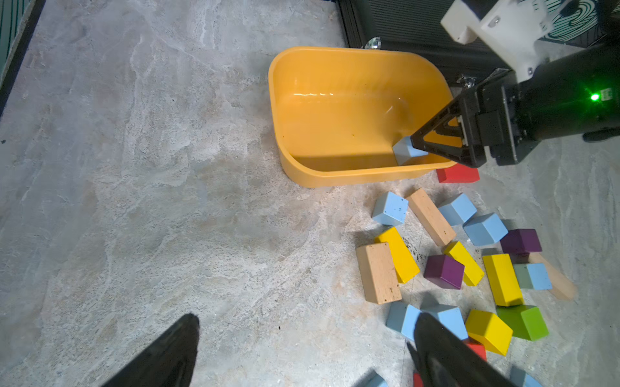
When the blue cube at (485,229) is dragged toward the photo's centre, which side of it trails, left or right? right
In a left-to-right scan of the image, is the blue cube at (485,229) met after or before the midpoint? after
